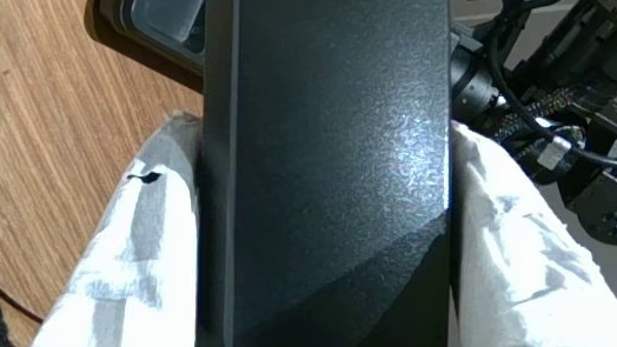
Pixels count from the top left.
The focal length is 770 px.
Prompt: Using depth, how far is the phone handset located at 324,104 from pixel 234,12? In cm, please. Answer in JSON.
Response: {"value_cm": 1.7}

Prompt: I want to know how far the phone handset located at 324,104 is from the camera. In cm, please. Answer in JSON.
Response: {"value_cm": 10.3}

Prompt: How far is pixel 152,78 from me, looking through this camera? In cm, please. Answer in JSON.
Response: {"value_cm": 43.5}

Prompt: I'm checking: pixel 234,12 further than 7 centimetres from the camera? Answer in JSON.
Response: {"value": true}

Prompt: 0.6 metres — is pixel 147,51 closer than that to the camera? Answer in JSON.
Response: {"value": true}

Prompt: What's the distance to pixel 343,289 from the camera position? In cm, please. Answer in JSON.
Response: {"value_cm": 10.0}

